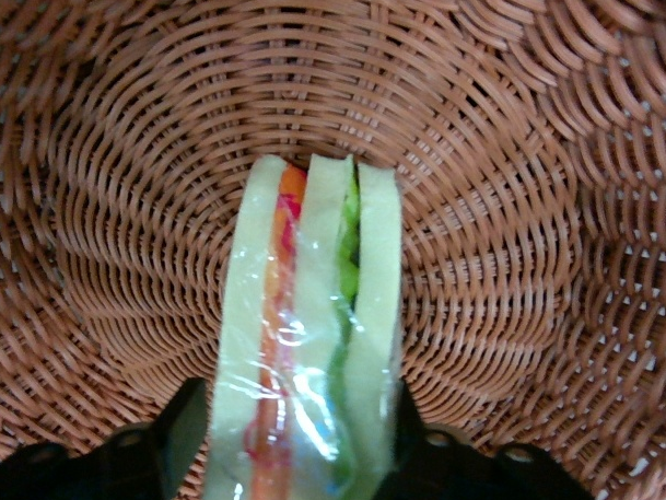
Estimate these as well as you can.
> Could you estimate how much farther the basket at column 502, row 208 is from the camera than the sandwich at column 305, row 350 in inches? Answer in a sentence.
Along the viewing axis, the basket at column 502, row 208 lies beyond the sandwich at column 305, row 350 by 1.2 inches.
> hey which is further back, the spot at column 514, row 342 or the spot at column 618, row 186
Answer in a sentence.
Of the spot at column 514, row 342 and the spot at column 618, row 186, the one sitting further away is the spot at column 514, row 342.
